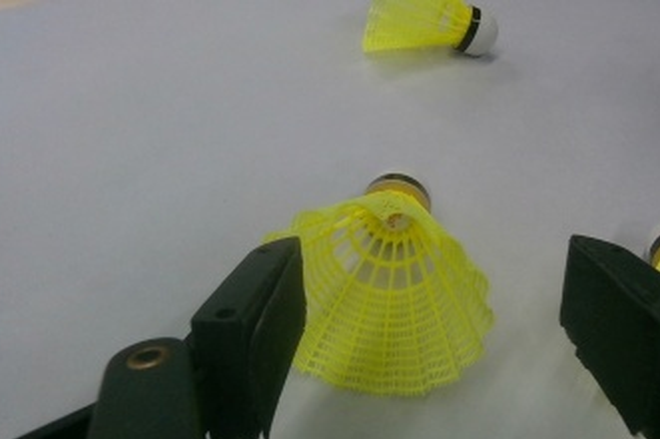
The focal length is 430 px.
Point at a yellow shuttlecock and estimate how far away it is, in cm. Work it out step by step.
Pixel: (409, 24)
Endpoints: (368, 24), (497, 29)
Span in pixels = √((497 - 368)² + (29 - 24)²) = 129 px
Real span ≈ 8.2 cm
Depth = focal length × real span / span in pixels = 430 × 8.2 / 129 = 27.3 cm
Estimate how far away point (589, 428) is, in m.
0.133
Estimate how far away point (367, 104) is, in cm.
23.7
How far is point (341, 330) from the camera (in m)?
0.144
